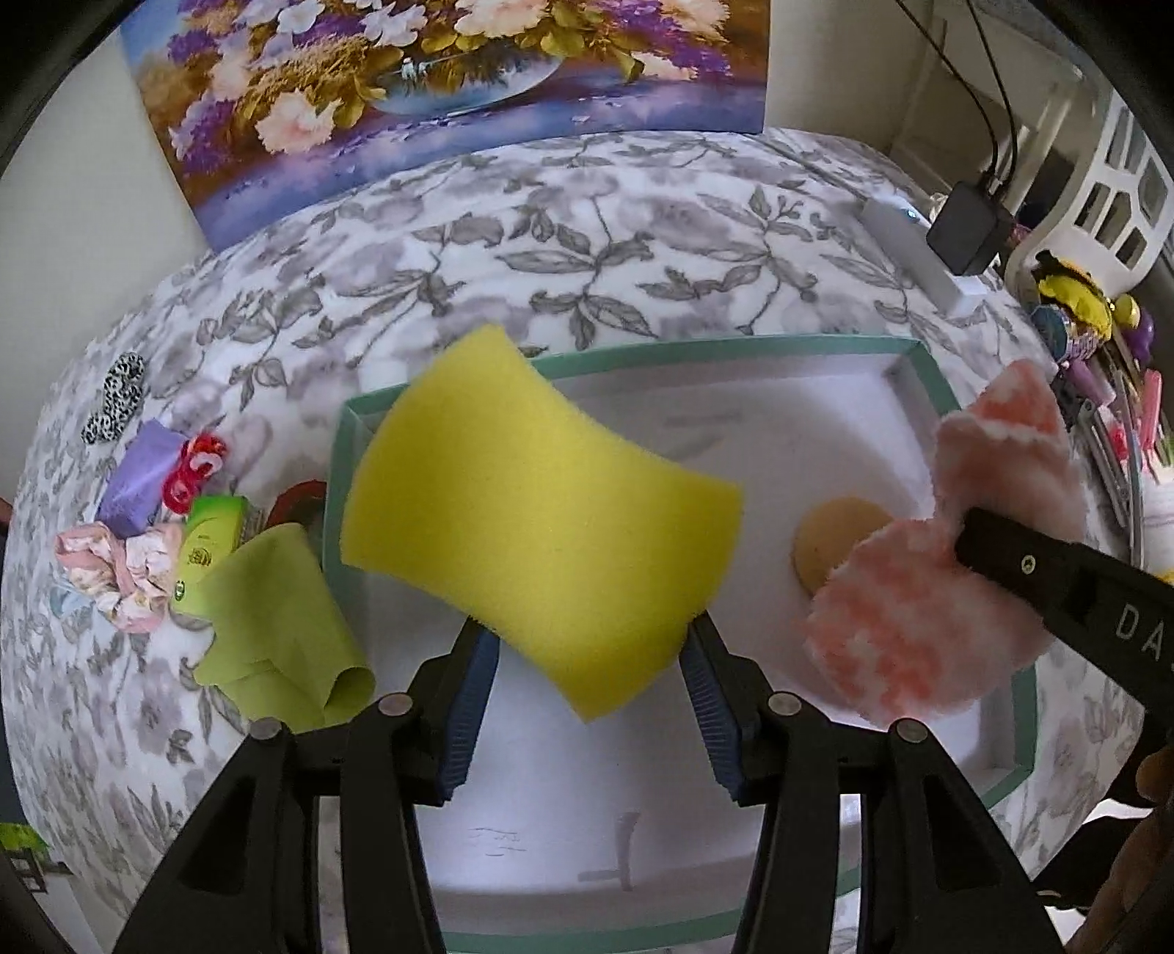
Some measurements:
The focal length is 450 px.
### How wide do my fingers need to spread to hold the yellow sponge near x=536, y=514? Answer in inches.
2.3 in.

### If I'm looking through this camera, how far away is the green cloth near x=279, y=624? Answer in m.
0.152 m.

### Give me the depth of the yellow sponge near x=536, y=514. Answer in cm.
10.6 cm.

